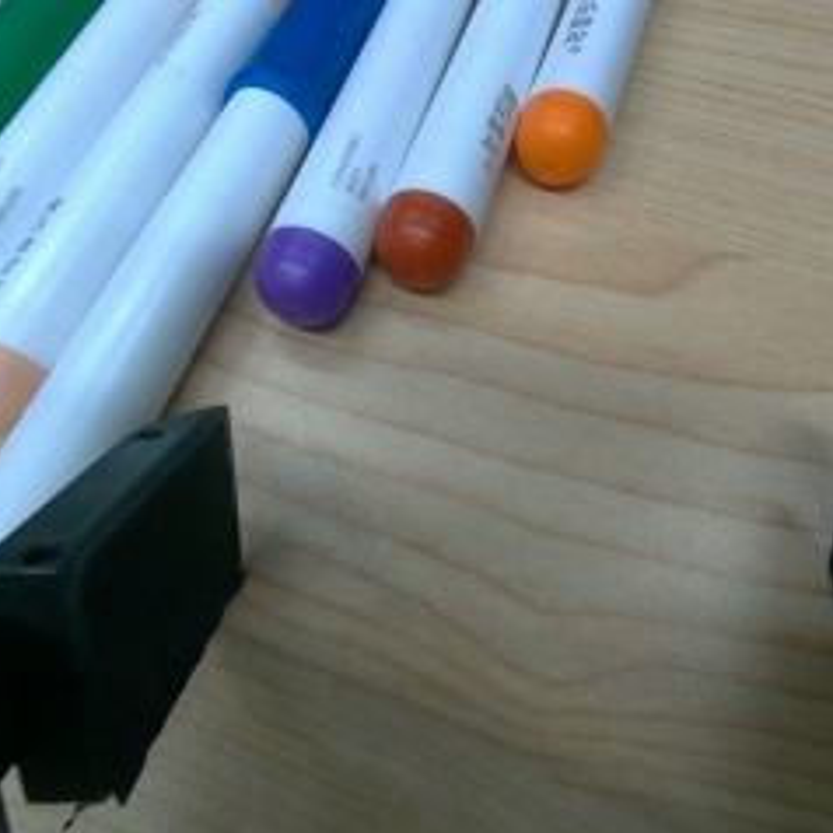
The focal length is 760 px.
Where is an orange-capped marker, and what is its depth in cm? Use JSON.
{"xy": [568, 117], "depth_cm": 12.2}
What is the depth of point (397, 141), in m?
0.121
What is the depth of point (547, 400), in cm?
11.3
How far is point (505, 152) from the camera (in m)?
0.124
